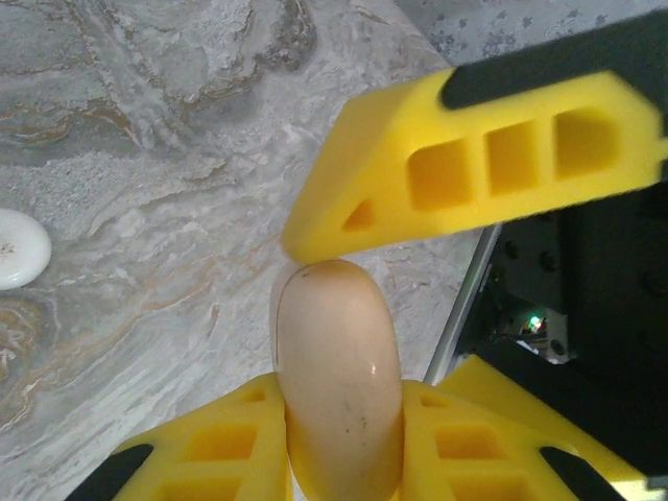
[INFO] the surface at column 183, row 136 z distance from camera (millimetres): 338
[INFO] lens-to-charging case located at column 16, row 248 distance (millimetres): 244
[INFO] depth to the surface at column 33, row 436 (millimetres): 239
[INFO] distance camera to the surface at column 21, row 475 (millimetres): 232
[INFO] the surface at column 403, row 415 range from camera (millimetres): 76
[INFO] estimated 3D distance, the surface at column 62, row 430 to the charging case located at column 16, row 248 (millimetres): 114
